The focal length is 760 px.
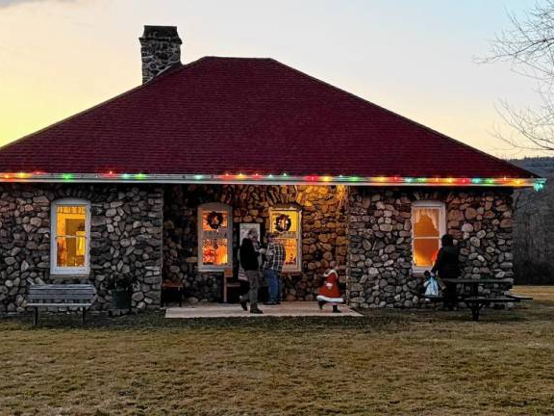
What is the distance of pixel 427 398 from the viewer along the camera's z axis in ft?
26.2

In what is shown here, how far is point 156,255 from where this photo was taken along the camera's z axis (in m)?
15.9

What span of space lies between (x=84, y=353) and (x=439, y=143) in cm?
1020

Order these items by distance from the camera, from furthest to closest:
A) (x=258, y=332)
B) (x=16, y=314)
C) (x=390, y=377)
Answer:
(x=16, y=314), (x=258, y=332), (x=390, y=377)

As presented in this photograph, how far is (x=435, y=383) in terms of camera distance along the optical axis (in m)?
8.69

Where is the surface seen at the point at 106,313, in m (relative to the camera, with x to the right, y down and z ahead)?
(-3.53, 2.18, 15.70)

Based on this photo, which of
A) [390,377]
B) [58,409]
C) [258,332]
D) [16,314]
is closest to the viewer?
[58,409]

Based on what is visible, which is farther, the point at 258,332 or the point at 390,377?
the point at 258,332

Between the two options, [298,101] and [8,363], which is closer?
[8,363]

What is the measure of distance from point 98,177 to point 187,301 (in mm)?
3884

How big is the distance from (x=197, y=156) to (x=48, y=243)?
3610 millimetres

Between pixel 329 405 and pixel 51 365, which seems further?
pixel 51 365

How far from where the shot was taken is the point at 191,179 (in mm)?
15645

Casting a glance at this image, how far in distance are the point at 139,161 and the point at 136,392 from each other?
27.7 feet

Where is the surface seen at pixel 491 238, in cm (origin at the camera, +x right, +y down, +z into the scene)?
(471, 67, 1666)

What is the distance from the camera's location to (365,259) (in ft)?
54.0

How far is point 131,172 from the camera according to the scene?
1559 cm

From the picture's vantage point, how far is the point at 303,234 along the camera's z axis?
1820 centimetres

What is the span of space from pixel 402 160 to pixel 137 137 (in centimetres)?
593

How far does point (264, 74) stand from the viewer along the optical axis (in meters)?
19.8

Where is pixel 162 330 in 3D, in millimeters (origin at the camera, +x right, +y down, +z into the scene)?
(-1956, 2087, 12903)

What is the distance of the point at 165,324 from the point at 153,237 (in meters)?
2.72

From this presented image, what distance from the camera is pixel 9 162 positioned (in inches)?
617
